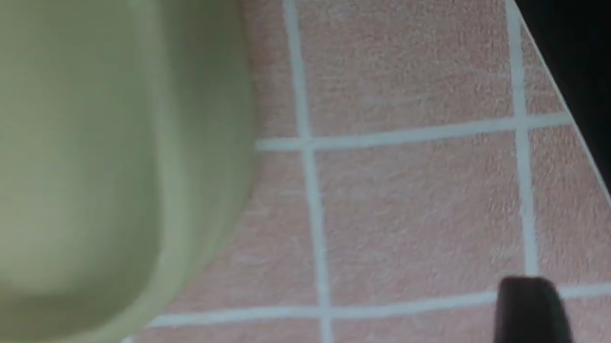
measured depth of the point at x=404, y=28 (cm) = 18.6
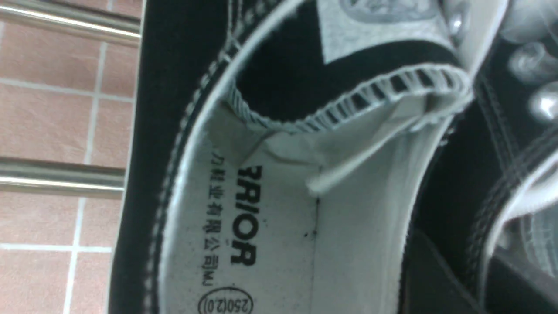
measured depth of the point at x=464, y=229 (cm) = 10.8
